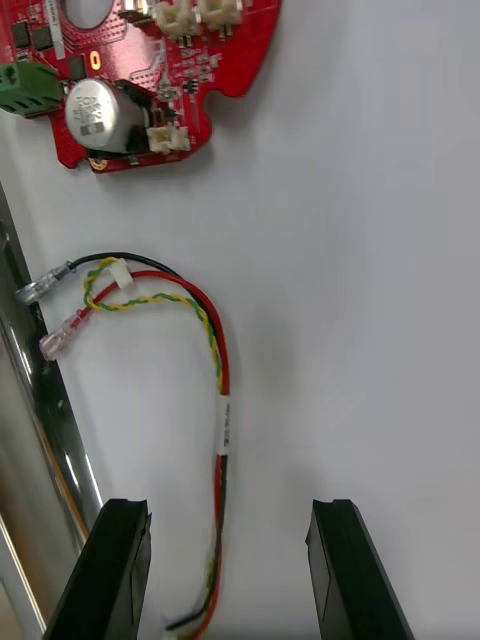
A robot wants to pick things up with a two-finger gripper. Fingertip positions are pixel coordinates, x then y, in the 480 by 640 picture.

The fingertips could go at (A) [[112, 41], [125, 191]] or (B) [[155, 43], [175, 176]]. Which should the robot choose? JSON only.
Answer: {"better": "A", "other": "slips"}

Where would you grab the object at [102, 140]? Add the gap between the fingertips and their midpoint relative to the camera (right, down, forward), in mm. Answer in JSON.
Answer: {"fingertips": [[76, 188], [196, 45]], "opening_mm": 52, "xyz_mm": [-27, -53, 106]}

